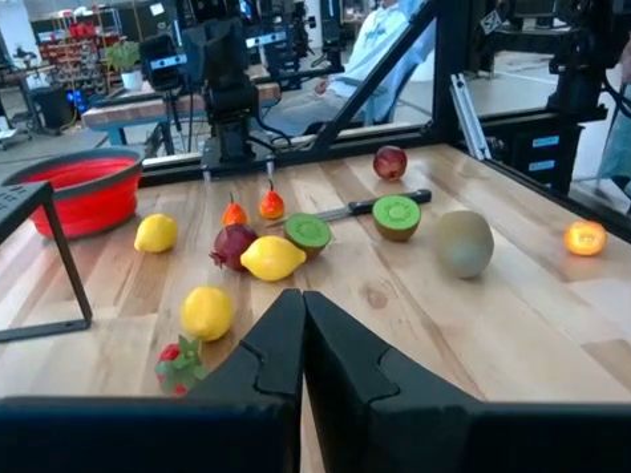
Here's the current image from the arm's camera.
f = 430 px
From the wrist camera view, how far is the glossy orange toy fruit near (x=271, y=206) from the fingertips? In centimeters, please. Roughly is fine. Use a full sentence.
The distance separating the glossy orange toy fruit near (x=271, y=206) from the fingertips is 44cm.
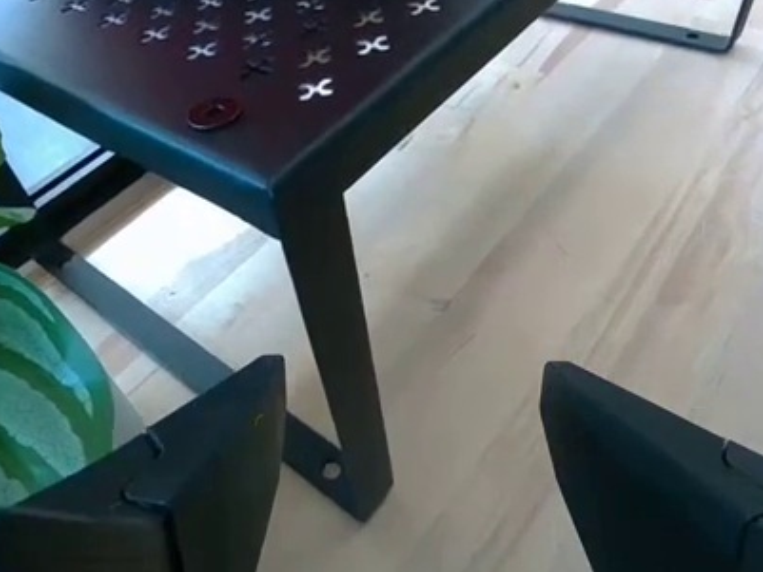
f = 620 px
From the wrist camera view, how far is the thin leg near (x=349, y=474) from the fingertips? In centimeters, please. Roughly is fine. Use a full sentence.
The distance separating the thin leg near (x=349, y=474) from the fingertips is 7cm.
